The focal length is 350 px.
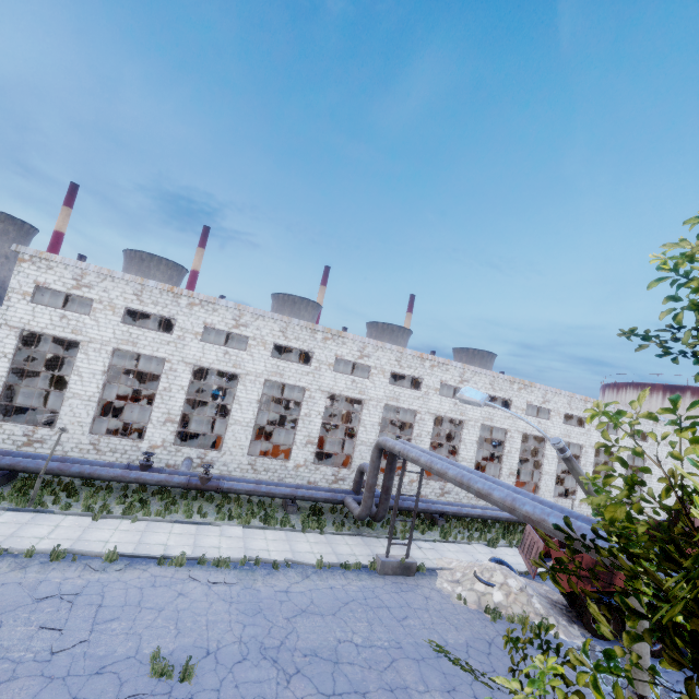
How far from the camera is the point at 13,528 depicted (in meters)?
12.6

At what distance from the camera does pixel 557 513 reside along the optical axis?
27.9ft

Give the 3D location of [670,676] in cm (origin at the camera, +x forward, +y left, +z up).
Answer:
(1192, -1093, -1116)

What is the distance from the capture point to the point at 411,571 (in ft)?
49.8

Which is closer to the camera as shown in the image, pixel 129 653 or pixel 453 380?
pixel 129 653

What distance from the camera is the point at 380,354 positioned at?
26344 millimetres

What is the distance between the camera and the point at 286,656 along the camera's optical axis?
9344 millimetres

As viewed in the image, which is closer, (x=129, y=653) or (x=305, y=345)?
(x=129, y=653)

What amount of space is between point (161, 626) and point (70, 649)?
6.49 ft

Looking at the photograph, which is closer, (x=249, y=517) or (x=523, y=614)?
(x=523, y=614)

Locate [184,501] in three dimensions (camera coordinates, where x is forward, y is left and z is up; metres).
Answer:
(17.39, 8.23, -7.58)

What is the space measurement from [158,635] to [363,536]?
36.2 feet

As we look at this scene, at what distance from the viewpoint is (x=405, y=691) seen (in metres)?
9.02

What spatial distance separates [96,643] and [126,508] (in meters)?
7.35

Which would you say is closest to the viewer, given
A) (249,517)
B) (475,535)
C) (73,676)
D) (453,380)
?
(73,676)

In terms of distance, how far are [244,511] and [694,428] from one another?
17.9 m

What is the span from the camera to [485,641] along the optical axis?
38.6 feet

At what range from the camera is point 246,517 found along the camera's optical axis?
16.9m

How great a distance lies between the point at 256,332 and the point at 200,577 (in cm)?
1457

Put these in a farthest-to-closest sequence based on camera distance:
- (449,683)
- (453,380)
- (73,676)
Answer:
(453,380) > (449,683) > (73,676)

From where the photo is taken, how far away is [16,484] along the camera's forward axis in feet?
50.8

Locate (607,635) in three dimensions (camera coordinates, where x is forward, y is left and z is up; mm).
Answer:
(2738, -2024, -2238)

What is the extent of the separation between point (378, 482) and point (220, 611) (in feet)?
54.3
